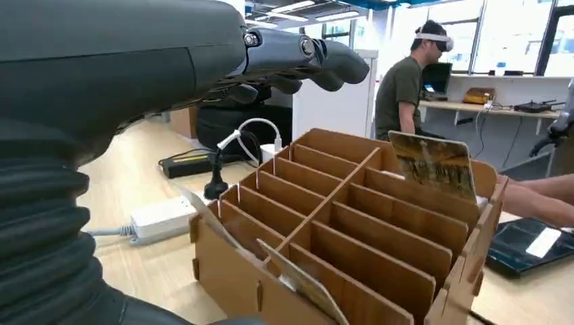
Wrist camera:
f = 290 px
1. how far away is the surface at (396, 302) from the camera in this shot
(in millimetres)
about 182 millimetres
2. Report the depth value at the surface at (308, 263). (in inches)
about 7.8 inches
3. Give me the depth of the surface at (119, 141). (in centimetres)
about 86.6 centimetres
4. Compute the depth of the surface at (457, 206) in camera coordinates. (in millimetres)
about 205 millimetres
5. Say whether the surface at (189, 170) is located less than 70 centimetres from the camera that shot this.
yes
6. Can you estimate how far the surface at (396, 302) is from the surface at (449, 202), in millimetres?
about 82 millimetres
